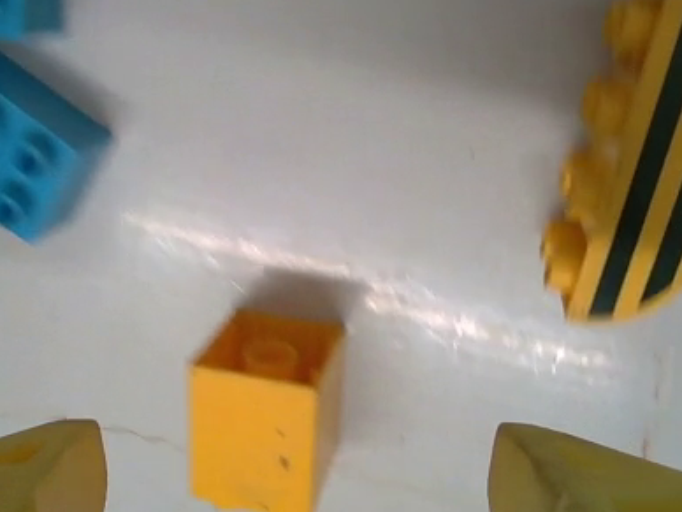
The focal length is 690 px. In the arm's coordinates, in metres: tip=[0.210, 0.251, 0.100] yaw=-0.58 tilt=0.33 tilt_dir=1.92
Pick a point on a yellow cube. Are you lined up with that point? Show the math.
Yellow cube: pixel (268, 412)
Going straight down, the gripper lands at: (387, 255)
Gap right in the image ≈ -0.022 m
Gap up in the image ≈ -0.030 m
Image right, in the arm's axes = (cos(yaw), sin(yaw)) = (cos(-0.58), sin(-0.58)) = (0.836, -0.548)
Image up, in the arm's axes = (-sin(yaw), cos(yaw)) = (0.548, 0.836)
Move = gap right · image right + gap up · image up = -0.022 · (0.836, -0.548) + (-0.030) · (0.548, 0.836) = (-0.035, -0.013) m
Goal = tip + move = (0.210, 0.251) + (-0.035, -0.013) = (0.175, 0.238) m
Distance to move = √((-0.035)² + (-0.013)²) = 0.037 m
Lined up (within 0.02 m)? 0.037 ≥ 0.02, so no
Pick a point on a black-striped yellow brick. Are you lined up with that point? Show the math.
Black-striped yellow brick: pixel (652, 178)
Going straight down, the gripper lands at: (387, 255)
Gap right in the image ≈ 0.050 m
Gap up in the image ≈ 0.031 m
Image right, in the arm's axes = (cos(yaw), sin(yaw)) = (cos(-0.58), sin(-0.58)) = (0.836, -0.548)
Image up, in the arm's axes = (-sin(yaw), cos(yaw)) = (0.548, 0.836)
Move = gap right · image right + gap up · image up = 0.050 · (0.836, -0.548) + 0.031 · (0.548, 0.836) = (0.059, -0.001) m
Goal = tip + move = (0.210, 0.251) + (0.059, -0.001) = (0.269, 0.250) m
Distance to move = √(0.059² + (-0.001)²) = 0.059 m
Lined up (within 0.02 m)? 0.059 ≥ 0.02, so no
